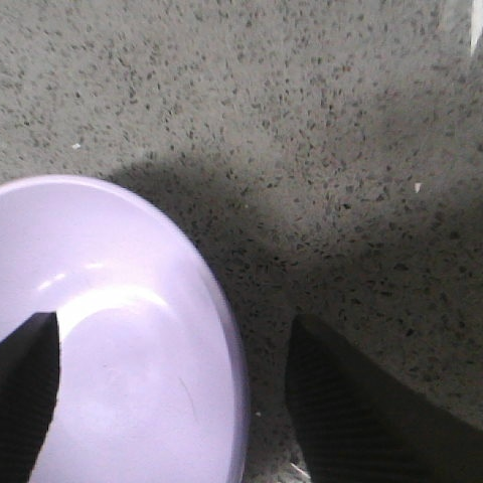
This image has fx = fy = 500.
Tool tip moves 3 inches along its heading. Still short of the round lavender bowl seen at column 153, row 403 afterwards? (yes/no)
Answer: No
